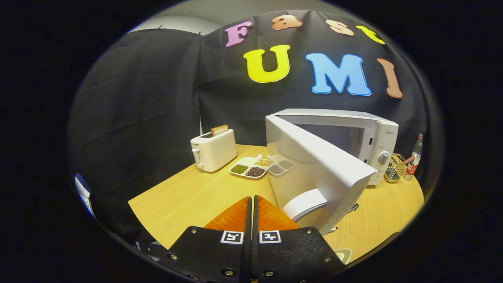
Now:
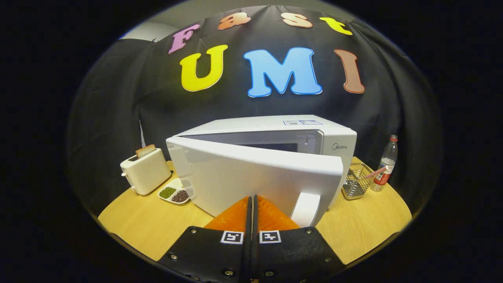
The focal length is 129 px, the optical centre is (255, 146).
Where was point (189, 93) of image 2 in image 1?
[255, 84]
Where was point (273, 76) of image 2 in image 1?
[333, 77]
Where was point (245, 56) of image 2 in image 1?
[307, 57]
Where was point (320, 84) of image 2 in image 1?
[370, 87]
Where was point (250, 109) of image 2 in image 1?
[313, 103]
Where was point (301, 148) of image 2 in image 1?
[366, 132]
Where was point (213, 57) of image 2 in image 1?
[278, 55]
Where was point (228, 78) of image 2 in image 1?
[295, 74]
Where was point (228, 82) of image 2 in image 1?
[291, 78]
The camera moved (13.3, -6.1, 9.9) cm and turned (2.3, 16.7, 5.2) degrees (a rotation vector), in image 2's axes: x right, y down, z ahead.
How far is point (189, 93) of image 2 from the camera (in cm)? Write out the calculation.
Match in image 1: (255, 84)
Lens distortion: too large to triangulate
Estimated depth ≈ 57.4 cm
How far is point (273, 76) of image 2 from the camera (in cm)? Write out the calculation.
Match in image 1: (333, 77)
Lens distortion: too large to triangulate
Estimated depth ≈ 51.0 cm
